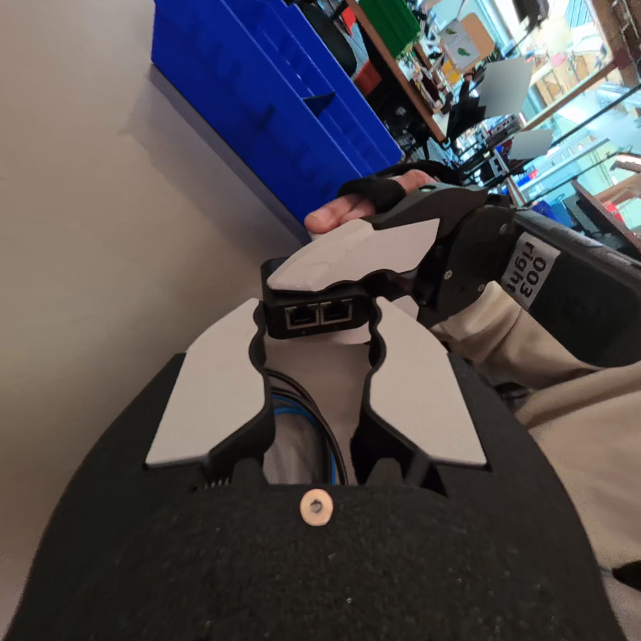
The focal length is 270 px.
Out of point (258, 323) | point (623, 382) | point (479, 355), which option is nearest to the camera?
point (258, 323)

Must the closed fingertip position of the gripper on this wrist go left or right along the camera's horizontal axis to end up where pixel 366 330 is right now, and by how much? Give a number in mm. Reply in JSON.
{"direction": "right", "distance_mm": 29}

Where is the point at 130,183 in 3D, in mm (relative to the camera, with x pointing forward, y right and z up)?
(223, -158, 114)

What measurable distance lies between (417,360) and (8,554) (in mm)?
195

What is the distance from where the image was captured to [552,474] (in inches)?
2.27

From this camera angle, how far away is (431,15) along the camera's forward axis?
2996mm

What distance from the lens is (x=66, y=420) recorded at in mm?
147

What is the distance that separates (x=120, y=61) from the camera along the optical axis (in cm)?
26.5

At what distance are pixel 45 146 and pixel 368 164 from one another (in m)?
0.40

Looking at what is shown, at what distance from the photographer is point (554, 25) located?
4.32m

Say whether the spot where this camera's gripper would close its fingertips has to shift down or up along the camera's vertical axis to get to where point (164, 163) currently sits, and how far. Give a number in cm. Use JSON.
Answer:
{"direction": "up", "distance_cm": 13.8}

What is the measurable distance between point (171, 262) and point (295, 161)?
0.590 ft

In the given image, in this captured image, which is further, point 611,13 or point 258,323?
point 611,13

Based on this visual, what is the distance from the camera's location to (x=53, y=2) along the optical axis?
24.2cm

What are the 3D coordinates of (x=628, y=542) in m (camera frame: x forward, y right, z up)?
(0.236, 0.271, -0.195)

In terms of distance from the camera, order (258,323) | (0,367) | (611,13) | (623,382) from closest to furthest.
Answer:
(258,323) < (0,367) < (623,382) < (611,13)

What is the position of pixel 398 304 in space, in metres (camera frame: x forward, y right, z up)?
(0.162, 0.047, 0.010)

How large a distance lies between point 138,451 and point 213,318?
0.566ft

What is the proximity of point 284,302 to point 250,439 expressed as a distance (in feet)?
0.22

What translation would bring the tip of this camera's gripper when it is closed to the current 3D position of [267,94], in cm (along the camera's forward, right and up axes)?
(12.3, -5.1, 21.4)

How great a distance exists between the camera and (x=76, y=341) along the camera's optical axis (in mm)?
163

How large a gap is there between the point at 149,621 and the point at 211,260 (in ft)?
0.79

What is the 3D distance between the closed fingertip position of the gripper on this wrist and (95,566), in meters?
0.12

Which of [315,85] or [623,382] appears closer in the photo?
[623,382]

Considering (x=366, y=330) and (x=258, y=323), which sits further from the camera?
(x=366, y=330)

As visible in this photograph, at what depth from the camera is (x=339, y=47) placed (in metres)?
1.63

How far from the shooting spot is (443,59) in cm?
202.0
